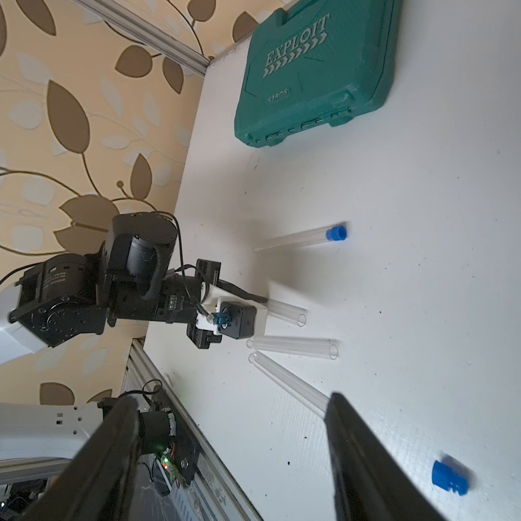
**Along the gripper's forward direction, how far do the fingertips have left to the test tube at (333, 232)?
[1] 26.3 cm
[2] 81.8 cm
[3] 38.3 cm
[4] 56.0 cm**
[1]

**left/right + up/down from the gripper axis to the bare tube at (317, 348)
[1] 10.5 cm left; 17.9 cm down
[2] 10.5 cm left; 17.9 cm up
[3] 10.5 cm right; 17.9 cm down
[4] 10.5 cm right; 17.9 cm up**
[3]

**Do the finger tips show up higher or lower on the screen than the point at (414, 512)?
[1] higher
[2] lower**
[1]

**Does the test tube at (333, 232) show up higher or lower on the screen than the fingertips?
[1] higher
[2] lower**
[1]

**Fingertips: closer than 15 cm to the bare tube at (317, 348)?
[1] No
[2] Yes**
[1]

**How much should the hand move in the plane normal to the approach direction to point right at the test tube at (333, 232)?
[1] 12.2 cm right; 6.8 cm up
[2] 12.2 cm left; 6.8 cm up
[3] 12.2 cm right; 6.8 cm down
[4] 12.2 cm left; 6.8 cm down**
[3]

